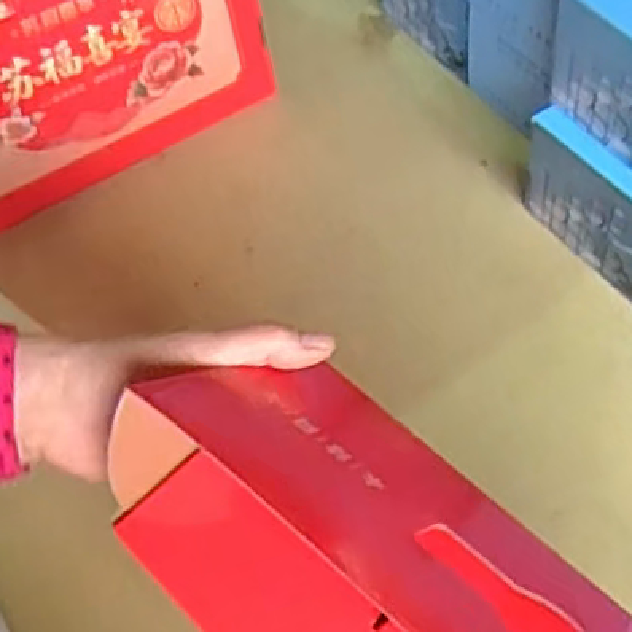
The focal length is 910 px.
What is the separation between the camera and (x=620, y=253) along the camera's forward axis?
2.322 feet

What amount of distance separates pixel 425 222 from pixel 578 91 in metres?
0.180

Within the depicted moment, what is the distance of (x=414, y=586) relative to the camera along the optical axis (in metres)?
0.326

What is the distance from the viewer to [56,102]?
785 mm

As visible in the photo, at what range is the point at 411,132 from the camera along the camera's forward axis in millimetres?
830

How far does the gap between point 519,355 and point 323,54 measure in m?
0.391

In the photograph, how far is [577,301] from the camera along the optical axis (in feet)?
2.438

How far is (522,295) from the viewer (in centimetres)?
75.4

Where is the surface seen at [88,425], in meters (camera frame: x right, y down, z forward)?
(-0.093, 0.046, 0.398)

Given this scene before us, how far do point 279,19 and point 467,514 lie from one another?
0.736m

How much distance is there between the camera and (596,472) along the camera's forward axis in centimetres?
66.7

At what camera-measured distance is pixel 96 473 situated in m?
0.416

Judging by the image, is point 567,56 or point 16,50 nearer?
point 567,56

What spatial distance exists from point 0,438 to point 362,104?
0.561 metres

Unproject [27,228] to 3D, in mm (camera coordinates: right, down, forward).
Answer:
(-248, -77, 838)

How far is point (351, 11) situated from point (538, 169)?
329 millimetres

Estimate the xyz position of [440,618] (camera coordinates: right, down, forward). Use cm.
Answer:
(4.4, 10.6, 31.9)

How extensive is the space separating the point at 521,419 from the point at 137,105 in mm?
431

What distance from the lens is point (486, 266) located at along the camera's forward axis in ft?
2.524
